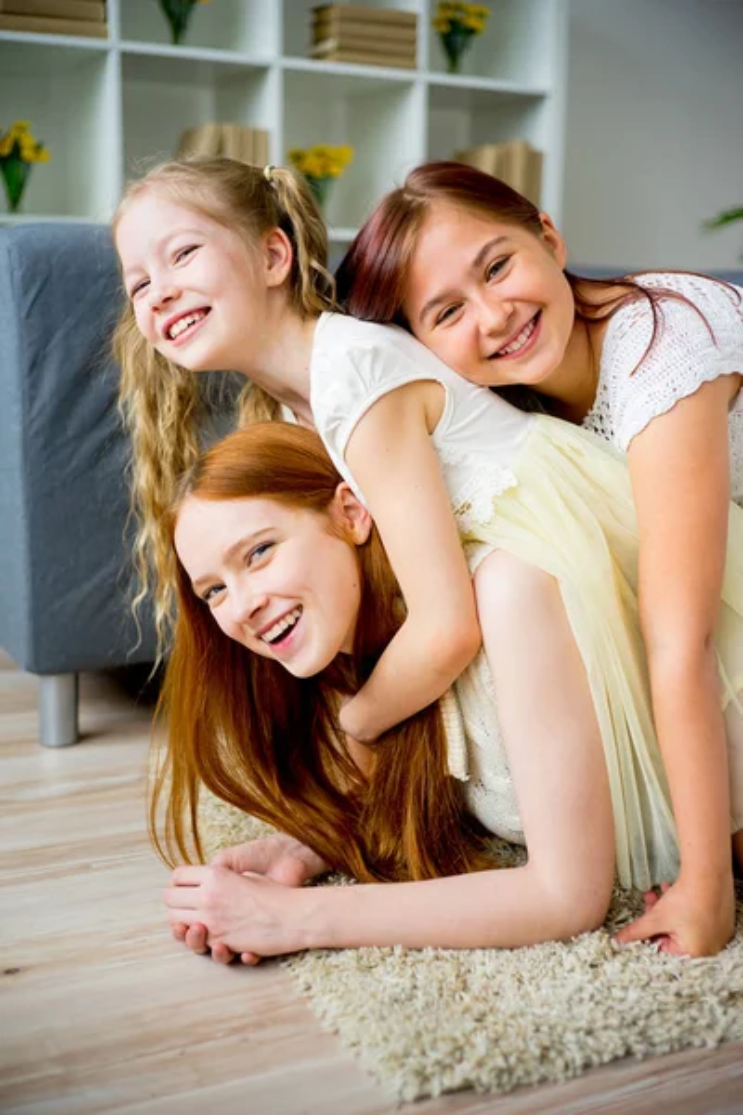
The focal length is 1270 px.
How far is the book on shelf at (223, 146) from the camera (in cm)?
348.4
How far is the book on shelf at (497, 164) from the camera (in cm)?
380.5
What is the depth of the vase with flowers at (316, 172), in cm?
368.0
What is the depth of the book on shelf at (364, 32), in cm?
361.9
